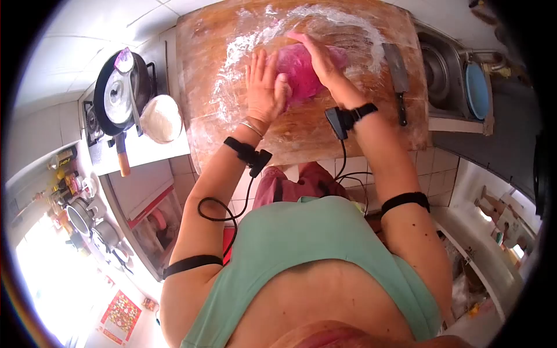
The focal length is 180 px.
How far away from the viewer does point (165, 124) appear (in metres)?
0.480

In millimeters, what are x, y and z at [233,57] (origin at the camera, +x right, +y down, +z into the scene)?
(-128, -343, 425)

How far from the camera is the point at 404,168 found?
0.290m

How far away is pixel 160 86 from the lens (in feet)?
1.595

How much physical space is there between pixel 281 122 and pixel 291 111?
4.3 centimetres

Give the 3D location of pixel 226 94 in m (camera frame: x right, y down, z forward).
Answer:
(-0.148, -0.234, 0.467)

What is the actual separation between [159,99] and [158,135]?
0.402 feet

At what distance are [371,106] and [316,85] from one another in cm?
18.3

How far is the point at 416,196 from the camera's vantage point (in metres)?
0.238

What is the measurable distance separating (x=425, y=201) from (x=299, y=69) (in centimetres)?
39.1

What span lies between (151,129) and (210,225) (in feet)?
1.398

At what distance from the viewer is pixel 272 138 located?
0.512 m

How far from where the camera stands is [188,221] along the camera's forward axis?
0.947ft

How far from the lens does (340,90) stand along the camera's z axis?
324 mm

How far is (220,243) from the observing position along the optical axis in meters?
0.304

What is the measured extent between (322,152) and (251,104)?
256mm

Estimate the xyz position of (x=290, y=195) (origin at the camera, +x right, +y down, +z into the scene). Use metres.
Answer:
(0.038, 0.058, 0.500)

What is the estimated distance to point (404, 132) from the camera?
49.6cm
